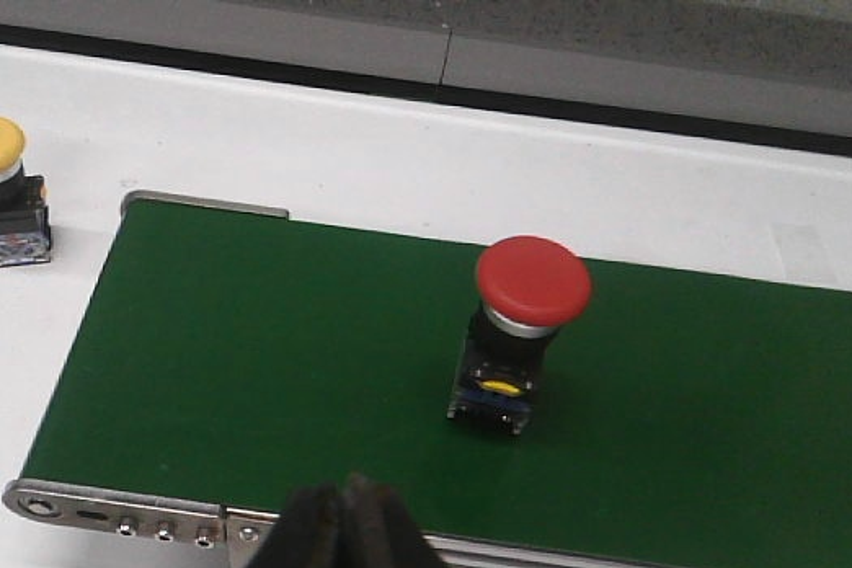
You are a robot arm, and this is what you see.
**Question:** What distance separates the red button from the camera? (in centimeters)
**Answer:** 26.9 cm

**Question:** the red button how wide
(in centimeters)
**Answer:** 3.7 cm

